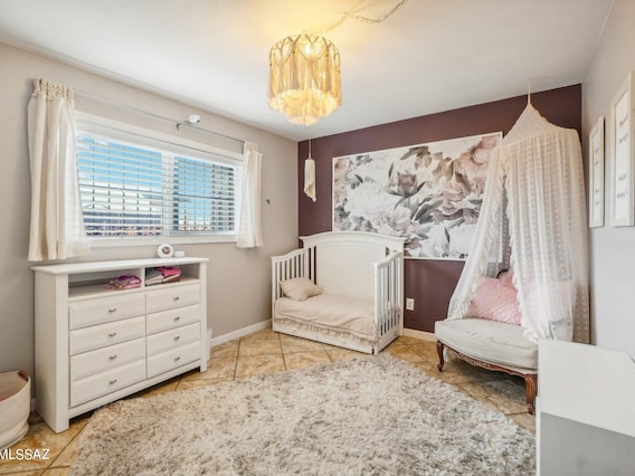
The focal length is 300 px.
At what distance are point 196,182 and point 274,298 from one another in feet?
5.06

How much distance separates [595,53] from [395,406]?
270 cm

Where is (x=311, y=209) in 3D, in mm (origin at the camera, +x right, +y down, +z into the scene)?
(-87, -387, 4026)

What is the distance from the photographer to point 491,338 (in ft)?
6.93

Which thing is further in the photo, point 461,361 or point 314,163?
point 314,163

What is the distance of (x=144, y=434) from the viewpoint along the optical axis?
1.66 meters

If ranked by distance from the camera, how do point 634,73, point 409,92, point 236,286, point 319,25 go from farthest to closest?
point 236,286 → point 409,92 → point 319,25 → point 634,73

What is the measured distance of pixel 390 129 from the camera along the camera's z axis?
344cm

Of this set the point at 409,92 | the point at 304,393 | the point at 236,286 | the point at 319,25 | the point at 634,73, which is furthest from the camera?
the point at 236,286

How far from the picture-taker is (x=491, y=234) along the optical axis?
239cm

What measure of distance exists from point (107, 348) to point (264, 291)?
74.3 inches

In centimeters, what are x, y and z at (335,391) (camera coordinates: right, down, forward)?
(13, 111, 215)

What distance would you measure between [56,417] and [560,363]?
2628 mm

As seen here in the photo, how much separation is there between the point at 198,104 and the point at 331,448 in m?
2.98

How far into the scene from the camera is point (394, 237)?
133 inches

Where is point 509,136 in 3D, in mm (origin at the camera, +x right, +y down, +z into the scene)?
(1496, -791, 2360)

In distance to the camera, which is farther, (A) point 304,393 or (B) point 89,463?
(A) point 304,393

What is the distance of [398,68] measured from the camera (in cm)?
224

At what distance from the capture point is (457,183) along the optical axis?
9.95 ft

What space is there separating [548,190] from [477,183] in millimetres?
883

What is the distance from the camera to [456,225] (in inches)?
120

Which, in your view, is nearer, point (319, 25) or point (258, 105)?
point (319, 25)

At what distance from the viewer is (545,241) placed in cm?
203
